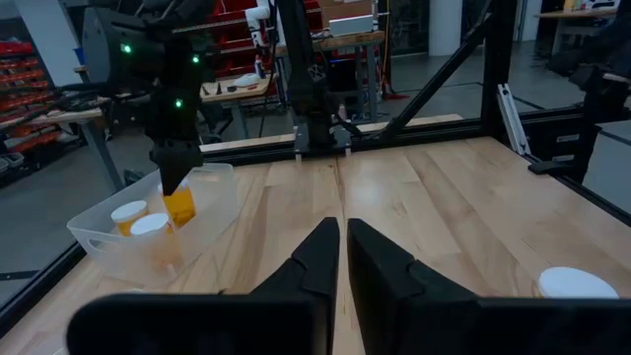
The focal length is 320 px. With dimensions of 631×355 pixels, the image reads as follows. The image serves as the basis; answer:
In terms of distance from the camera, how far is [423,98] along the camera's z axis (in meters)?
0.656

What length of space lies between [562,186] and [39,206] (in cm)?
367.1

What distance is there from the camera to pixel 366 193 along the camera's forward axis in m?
0.528

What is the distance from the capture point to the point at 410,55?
5.394 meters

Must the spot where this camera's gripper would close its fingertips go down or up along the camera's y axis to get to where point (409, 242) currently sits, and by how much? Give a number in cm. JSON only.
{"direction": "down", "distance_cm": 5.8}

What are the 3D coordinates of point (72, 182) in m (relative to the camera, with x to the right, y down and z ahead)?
(-2.479, 0.023, 3.186)

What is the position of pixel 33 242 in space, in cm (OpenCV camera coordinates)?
(-202.6, 43.7, 224.3)

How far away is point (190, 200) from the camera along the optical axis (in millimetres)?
455

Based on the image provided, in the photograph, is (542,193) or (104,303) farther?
(542,193)

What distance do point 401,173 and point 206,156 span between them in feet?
1.536

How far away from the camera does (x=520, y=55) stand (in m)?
5.206

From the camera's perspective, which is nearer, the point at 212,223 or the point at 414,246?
the point at 414,246

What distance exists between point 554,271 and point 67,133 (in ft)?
17.593

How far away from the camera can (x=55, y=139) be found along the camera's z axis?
393.5cm

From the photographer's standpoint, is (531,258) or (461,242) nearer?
(531,258)

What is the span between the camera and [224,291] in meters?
0.361

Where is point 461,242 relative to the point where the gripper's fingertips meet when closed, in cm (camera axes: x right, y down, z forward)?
(16.6, 5.6, 28.0)

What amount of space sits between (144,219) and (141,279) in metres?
0.074

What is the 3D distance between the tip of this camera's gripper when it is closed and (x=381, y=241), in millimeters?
25

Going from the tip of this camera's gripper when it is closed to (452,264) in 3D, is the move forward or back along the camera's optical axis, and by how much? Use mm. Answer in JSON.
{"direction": "forward", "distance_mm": 248}

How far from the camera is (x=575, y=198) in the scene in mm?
440

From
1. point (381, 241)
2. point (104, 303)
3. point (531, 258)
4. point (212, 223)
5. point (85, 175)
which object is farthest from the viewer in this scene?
point (85, 175)

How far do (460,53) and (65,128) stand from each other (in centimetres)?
512.1

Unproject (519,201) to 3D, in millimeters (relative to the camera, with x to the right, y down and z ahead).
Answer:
(286, 30, 450)

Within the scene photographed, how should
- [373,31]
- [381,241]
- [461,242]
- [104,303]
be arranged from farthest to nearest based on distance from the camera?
[373,31], [461,242], [381,241], [104,303]

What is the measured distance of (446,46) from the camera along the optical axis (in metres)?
5.036

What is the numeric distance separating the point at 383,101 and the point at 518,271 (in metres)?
3.853
